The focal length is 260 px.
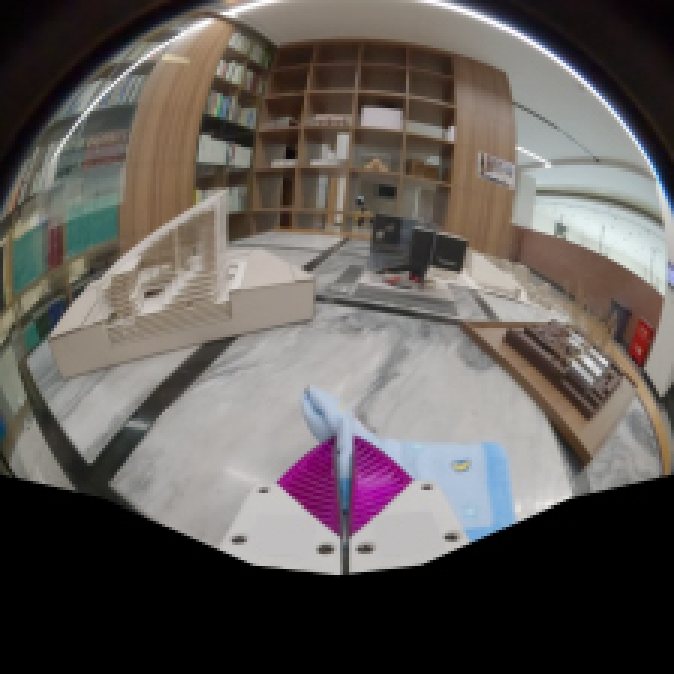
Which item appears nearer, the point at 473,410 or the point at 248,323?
the point at 473,410

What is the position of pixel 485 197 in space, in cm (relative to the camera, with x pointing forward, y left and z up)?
(214.9, -156.0, 146.5)

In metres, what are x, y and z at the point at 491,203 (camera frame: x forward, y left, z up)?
(2.160, -1.635, 1.411)

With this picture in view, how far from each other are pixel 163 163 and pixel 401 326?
1.97 metres

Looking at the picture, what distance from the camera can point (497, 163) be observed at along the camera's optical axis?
192.8 cm

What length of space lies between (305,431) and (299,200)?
2.89 metres

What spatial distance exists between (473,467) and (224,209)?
1.762 feet

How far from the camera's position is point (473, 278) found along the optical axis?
103.6cm

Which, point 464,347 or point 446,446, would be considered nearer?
point 446,446

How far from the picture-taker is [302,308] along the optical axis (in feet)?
1.66

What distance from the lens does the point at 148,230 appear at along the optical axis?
4.445 ft

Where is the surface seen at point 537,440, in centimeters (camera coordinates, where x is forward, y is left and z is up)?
(26.8, -28.4, -14.8)

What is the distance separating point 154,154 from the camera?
3.646 feet

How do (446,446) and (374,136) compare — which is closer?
(446,446)

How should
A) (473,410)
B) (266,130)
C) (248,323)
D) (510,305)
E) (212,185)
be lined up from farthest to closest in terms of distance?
1. (266,130)
2. (212,185)
3. (510,305)
4. (248,323)
5. (473,410)

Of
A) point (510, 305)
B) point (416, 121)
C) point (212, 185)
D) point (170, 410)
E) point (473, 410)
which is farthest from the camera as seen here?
point (416, 121)

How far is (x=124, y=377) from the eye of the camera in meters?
0.31

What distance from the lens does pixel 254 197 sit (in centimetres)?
268.7

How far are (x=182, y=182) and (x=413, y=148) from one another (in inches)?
102.55

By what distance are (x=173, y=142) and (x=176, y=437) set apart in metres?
2.10

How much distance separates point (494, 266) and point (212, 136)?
2.73 metres

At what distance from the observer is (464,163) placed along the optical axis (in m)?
2.04

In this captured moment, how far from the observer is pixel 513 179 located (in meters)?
1.95
